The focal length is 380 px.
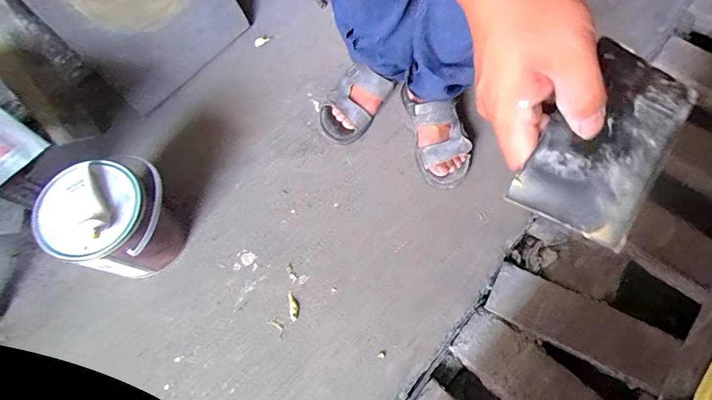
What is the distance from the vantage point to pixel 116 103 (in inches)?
30.84

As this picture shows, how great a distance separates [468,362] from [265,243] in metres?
0.427

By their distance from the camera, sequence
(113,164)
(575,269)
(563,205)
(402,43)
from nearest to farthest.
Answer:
(563,205), (113,164), (402,43), (575,269)

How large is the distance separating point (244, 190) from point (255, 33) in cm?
38.2

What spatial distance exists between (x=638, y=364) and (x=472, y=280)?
1.059 feet

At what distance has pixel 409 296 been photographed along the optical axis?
66.6cm

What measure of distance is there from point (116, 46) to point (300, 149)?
36.9 cm

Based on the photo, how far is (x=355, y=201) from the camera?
720 millimetres

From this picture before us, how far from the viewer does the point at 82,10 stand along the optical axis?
0.596m

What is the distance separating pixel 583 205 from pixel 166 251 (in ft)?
2.116

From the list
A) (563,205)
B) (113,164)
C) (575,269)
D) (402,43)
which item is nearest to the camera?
(563,205)

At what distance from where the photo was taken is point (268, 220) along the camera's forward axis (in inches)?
27.96

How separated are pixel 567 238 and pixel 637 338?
8.14 inches

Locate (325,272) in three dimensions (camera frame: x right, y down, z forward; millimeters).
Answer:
(-55, 131, 677)

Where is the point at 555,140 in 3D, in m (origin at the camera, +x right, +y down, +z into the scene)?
(0.124, -0.037, 0.235)

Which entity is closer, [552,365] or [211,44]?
[552,365]

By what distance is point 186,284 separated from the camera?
2.202 feet

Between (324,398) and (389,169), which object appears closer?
(324,398)

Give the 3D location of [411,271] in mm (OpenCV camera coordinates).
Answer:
(100, 129, 684)

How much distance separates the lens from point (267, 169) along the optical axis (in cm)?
74.3

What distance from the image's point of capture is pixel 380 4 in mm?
573

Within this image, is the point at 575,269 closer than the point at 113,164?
No

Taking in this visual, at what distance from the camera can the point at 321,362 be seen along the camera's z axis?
2.081 ft
